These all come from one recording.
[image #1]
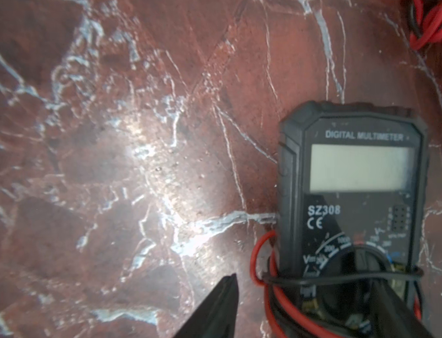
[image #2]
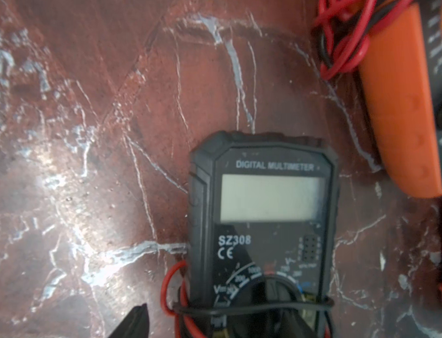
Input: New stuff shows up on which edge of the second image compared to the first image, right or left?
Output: right
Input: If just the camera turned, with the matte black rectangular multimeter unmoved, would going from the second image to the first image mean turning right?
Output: no
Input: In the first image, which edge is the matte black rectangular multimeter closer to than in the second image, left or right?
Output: right
